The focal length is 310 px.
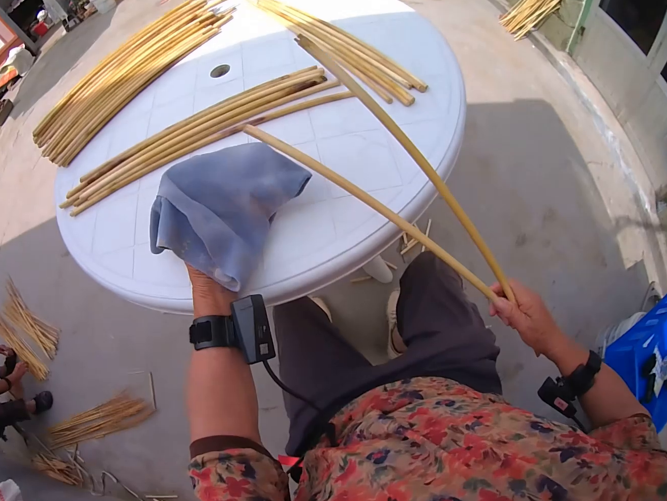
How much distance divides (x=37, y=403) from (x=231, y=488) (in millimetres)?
1850

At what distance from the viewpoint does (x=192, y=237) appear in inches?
12.47

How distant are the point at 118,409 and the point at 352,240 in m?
1.33

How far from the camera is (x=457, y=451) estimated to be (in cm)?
21.3

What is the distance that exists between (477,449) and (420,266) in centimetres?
48.0

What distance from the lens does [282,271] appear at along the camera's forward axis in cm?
37.8

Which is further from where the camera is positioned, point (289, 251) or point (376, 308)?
point (376, 308)

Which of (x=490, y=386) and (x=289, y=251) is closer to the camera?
(x=289, y=251)

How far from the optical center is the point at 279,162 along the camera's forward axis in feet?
1.16

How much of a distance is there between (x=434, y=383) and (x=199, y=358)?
0.32m

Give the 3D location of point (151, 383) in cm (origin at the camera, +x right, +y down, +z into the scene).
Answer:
(-72.4, 54.4, 103.2)

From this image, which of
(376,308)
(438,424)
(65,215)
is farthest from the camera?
(376,308)

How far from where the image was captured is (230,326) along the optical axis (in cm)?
32.1

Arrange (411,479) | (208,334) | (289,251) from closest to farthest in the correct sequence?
(411,479), (208,334), (289,251)

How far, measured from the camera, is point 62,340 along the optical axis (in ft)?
3.84

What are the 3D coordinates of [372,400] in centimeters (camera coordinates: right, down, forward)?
(6.2, 21.2, 41.2)

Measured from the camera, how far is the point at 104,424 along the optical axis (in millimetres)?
970

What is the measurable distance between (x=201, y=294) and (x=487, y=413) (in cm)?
33.3

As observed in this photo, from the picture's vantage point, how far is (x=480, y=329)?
518 mm

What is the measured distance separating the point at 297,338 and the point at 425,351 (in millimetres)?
245

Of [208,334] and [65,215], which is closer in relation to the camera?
[208,334]

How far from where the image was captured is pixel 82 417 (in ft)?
3.20

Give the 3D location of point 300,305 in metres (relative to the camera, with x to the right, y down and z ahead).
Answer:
(-0.066, 0.111, 0.623)
